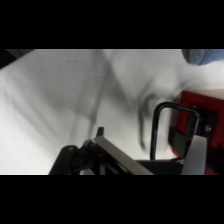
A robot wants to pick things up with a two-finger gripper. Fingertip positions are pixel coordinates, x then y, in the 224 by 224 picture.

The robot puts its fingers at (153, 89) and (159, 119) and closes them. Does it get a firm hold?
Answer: Yes

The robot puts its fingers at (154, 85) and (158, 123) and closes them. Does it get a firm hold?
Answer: Yes

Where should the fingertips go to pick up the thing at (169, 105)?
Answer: [[155, 92], [158, 116]]

